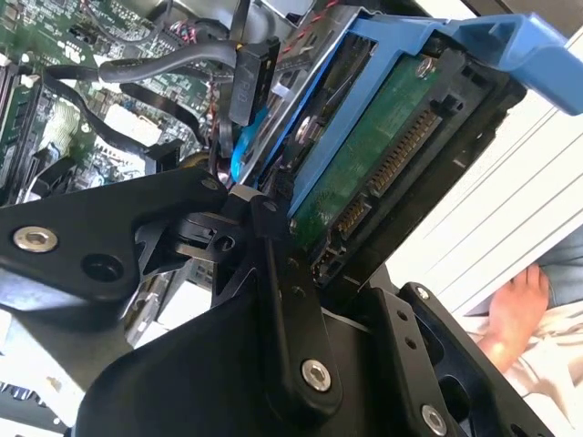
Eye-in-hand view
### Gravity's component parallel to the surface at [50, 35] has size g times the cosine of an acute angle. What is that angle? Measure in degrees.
87

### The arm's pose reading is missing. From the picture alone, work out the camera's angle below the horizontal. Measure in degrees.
57

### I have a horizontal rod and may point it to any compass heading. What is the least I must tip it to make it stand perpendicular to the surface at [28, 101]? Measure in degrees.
18

